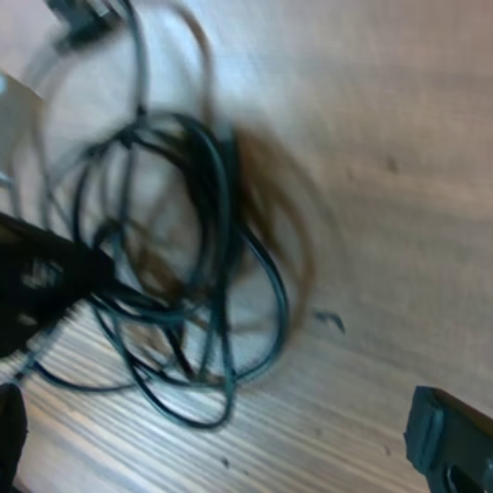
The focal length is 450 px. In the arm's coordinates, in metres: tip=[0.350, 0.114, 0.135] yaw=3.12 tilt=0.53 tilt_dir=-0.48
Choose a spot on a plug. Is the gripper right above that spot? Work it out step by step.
Plug: at (92, 19)
Spot straight below the gripper: (362, 263)
Gap right in the image ≈ -0.172 m
Gap up in the image ≈ 0.134 m
Image right, in the arm's axes = (cos(yaw), sin(yaw)) = (cos(3.12), sin(3.12)) = (-1.000, 0.022)
Image up, in the arm's axes = (-sin(yaw), cos(yaw)) = (-0.022, -1.000)
Move = gap right × image right + gap up × image up = -0.172 × (-1.000, 0.022) + 0.134 × (-0.022, -1.000) = (0.169, -0.138) m
Goal = tip + move = (0.350, 0.114) + (0.169, -0.138) = (0.519, -0.024) m
Length of the move = √(0.169² + (-0.138)²) = 0.218 m
Lined up (within 0.02 m)? 0.218 ≥ 0.02, so no
